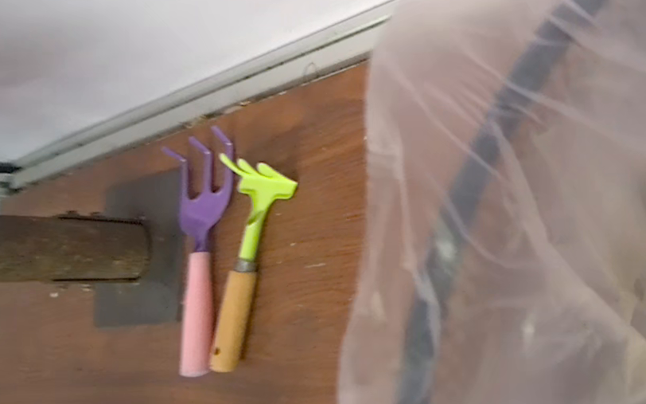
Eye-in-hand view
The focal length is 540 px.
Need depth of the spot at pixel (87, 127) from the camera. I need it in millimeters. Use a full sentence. Looking through the camera, the spot at pixel (87, 127) is about 717 millimeters away.
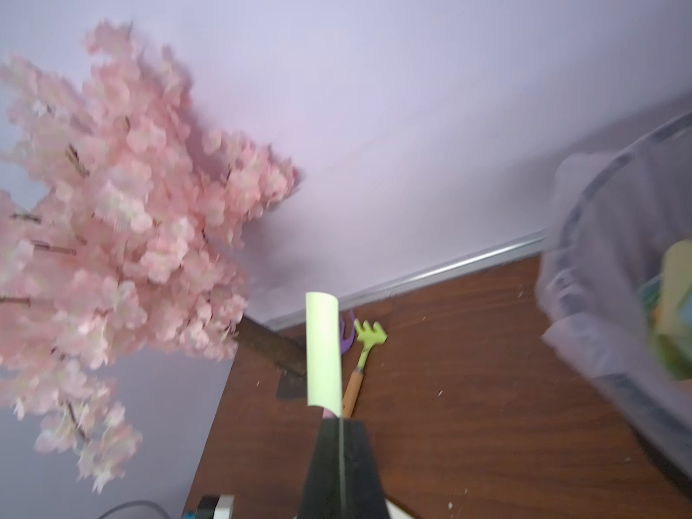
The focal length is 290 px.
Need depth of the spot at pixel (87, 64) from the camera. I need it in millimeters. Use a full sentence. Looking through the camera, the spot at pixel (87, 64) is about 358 millimeters away.
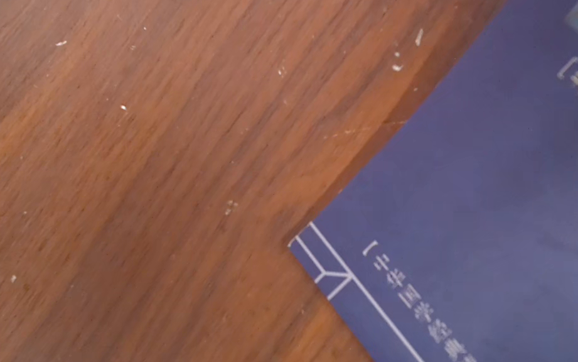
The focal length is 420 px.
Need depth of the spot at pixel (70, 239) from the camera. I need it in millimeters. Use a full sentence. Looking through the camera, the spot at pixel (70, 239) is about 156 millimeters away.
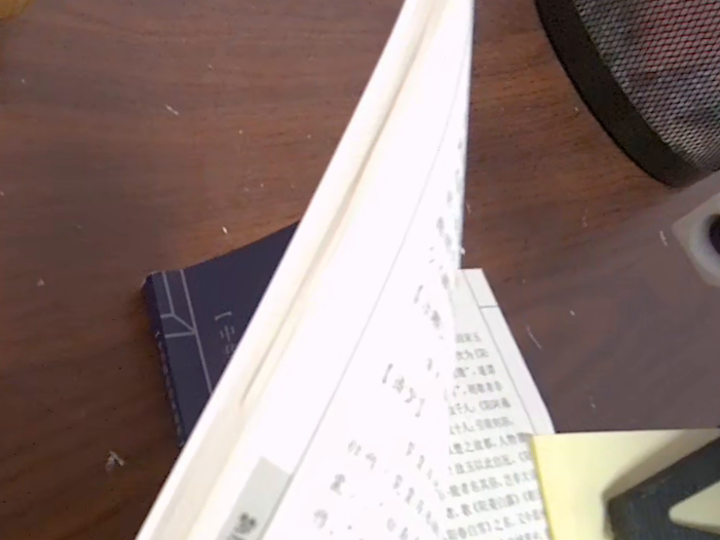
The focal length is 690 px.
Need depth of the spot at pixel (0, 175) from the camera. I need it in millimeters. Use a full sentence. Looking through the camera, the spot at pixel (0, 175) is about 171 millimeters away.
